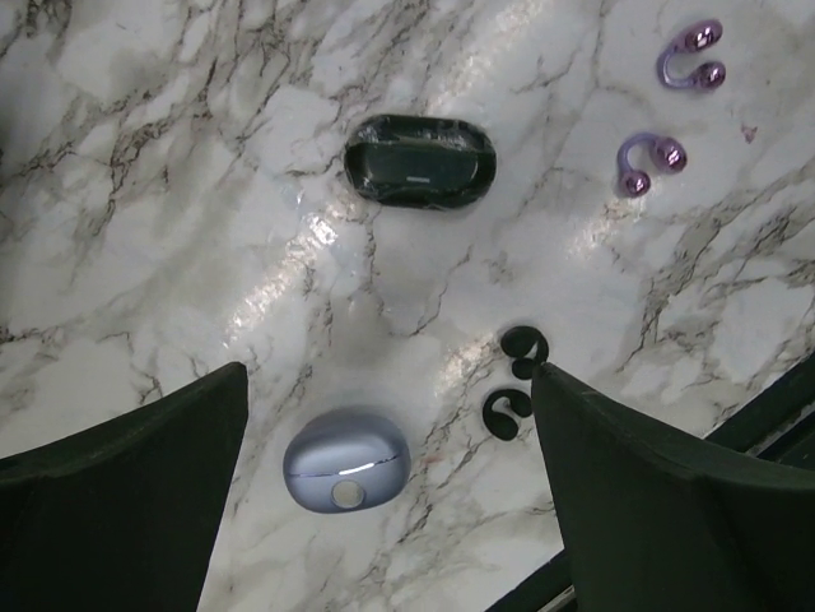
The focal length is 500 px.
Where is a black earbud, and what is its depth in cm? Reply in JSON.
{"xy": [502, 426], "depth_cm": 25.1}
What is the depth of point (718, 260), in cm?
24.1
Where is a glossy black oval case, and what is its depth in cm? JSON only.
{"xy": [414, 162], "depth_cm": 21.0}
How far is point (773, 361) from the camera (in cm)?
25.1
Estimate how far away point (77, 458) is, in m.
0.079
